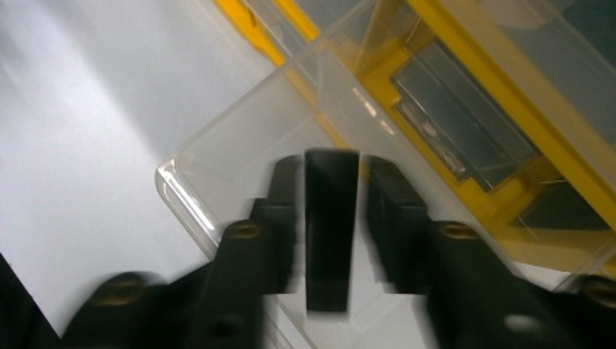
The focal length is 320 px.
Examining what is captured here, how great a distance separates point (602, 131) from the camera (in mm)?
89

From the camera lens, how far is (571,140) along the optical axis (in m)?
0.089

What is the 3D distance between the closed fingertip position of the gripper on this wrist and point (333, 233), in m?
0.016

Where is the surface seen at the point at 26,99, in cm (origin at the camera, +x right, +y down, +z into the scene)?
(-27.6, -7.3, 30.9)

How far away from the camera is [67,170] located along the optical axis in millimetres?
302

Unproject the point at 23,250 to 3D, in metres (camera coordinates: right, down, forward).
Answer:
(-0.264, 0.071, 0.292)

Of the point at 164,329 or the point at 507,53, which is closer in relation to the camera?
the point at 164,329

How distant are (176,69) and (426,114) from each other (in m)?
0.250

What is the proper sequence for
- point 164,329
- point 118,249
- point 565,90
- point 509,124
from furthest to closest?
1. point 118,249
2. point 509,124
3. point 565,90
4. point 164,329

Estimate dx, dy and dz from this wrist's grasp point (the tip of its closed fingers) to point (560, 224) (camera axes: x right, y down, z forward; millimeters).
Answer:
(98, 15, 19)

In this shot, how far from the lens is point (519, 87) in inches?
3.64

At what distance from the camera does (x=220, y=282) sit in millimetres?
56

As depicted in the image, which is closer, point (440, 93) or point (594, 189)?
point (594, 189)

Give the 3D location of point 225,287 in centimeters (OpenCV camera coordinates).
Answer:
(-1.4, 2.0, 5.5)

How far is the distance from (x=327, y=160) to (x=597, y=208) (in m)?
0.085

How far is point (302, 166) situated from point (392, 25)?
0.327 feet

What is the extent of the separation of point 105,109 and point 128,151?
5.0 centimetres

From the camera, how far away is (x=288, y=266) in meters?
0.080

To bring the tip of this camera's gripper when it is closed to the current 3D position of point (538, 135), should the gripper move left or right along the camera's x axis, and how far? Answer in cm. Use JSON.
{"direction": "right", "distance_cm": 6.4}

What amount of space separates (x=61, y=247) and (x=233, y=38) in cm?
26.0

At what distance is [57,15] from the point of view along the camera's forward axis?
12.62 inches

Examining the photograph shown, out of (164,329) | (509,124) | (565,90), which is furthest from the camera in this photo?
(509,124)

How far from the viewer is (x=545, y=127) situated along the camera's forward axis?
0.095 m

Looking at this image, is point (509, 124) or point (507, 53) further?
point (509, 124)

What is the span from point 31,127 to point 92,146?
6.3 centimetres

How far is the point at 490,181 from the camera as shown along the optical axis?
18.5 cm

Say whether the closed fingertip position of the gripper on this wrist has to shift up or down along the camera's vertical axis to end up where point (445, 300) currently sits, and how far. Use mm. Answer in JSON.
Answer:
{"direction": "down", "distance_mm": 17}
